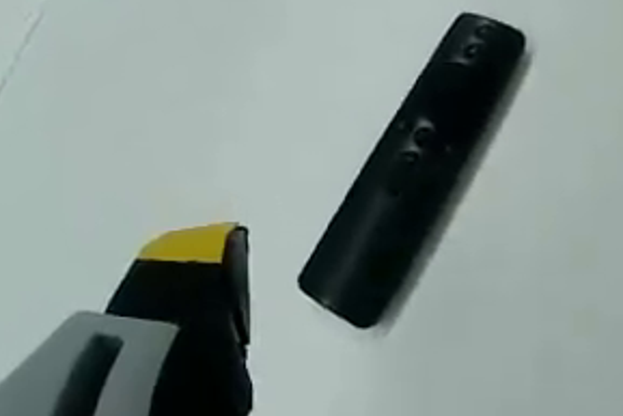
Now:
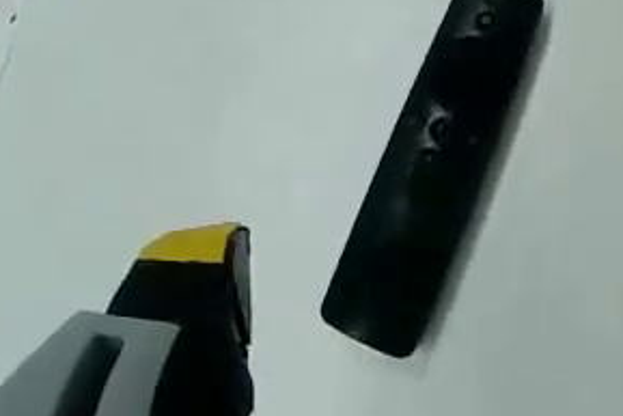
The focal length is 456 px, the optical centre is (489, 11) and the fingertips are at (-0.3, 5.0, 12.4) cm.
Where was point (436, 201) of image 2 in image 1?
[412, 196]
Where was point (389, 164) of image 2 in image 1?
[376, 161]
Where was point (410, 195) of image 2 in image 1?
[390, 189]
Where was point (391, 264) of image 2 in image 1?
[366, 245]
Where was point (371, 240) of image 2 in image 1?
[351, 223]
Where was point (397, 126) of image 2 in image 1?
[387, 129]
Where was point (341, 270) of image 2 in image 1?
[321, 247]
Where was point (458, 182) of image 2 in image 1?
[433, 182]
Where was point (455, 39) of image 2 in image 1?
[445, 64]
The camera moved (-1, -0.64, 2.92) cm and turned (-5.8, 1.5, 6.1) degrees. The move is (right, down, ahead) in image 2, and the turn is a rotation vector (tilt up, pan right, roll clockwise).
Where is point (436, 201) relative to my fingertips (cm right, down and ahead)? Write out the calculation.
Same point in image 1: (412, 196)
Lens distortion: significant, but it mostly cancels in the depth
Without the rotation = (412, 196) rotated by (5.8, -1.5, -6.1) degrees = (420, 152)
Parallax in y = 152 - 201 = -49 px
Pixels from centre = 152 - 11 = 141 px
Depth = (focal length * move down - pixels from centre * move ahead) / parallax = (456 * (-0.64) - 141 * 2.92) / (-49) = (-291.84 - 411.72) / (-49) = -703.56 / (-49) = 14.4 cm
Right of the camera ~ -1.8 cm
Down from the camera ~ 6.4 cm
Offset = (right, down, depth) - fingertips = (-1.8, 6.4, 14.4) - (-0.3, 5.0, 12.4) = (-1.5, 1.4, 2.0) cm
Between the fingers? no
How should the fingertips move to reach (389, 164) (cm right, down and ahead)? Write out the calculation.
Same point in image 1: (376, 161)
Lens distortion: small
Without the rotation = (376, 161) rotated by (5.8, -1.5, -6.1) degrees = (381, 124)
Parallax in y = 124 - 164 = -40 px
Pixels from centre = 124 - 11 = 113 px
Depth = (focal length * move down - pixels from centre * move ahead) / parallax = (456 * (-0.64) - 113 * 2.92) / (-40) = (-291.84 - 329.96) / (-40) = -621.8 / (-40) = 15.5 cm
Right of the camera ~ -3.6 cm
Down from the camera ~ 5.5 cm
Offset = (right, down, depth) - fingertips = (-3.6, 5.5, 15.5) - (-0.3, 5.0, 12.4) = (-3.3, 0.5, 3.1) cm
Between the fingers? no
